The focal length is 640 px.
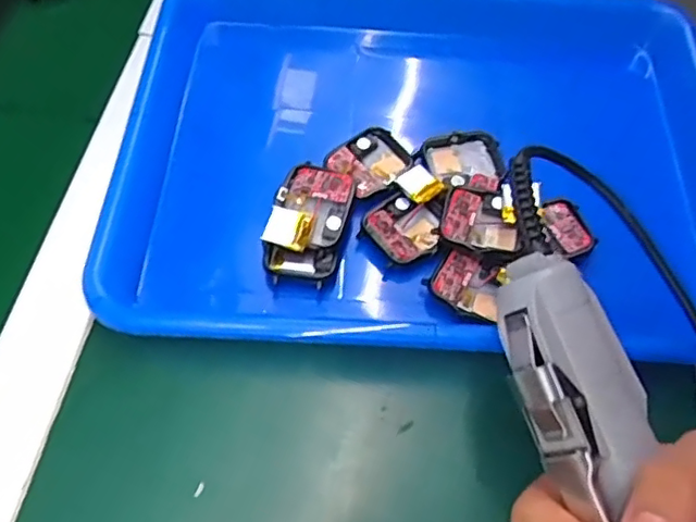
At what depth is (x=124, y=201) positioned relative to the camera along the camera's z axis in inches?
12.59

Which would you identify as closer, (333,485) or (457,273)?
(333,485)

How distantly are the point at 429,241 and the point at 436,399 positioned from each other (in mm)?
80

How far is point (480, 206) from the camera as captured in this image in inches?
13.12

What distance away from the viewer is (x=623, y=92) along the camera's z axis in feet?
1.472

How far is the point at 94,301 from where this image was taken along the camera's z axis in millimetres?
293

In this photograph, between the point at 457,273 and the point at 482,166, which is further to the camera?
the point at 482,166

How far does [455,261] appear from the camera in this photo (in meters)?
0.322

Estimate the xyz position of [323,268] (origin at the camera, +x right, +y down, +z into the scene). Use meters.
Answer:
(-0.012, 0.004, 0.320)

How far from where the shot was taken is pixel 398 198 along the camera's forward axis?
342mm

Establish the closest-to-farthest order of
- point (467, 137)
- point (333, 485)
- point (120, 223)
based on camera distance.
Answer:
point (333, 485) → point (120, 223) → point (467, 137)

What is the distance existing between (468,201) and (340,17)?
0.168 meters

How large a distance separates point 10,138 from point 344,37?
0.732ft

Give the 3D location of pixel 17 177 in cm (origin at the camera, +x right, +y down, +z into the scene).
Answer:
(-21.0, -5.3, 40.6)

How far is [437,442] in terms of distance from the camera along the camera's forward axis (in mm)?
292

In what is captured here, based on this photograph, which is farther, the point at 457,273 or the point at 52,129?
the point at 52,129

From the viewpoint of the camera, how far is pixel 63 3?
1.475 ft

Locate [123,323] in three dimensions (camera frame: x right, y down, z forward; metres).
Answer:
(-0.102, 0.028, 0.290)

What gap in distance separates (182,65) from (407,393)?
0.241 m

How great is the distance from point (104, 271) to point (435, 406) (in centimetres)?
16.7

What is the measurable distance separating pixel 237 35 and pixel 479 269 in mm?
237

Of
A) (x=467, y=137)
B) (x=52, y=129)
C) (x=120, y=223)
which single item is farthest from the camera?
(x=52, y=129)

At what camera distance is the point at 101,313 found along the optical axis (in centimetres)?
29.1
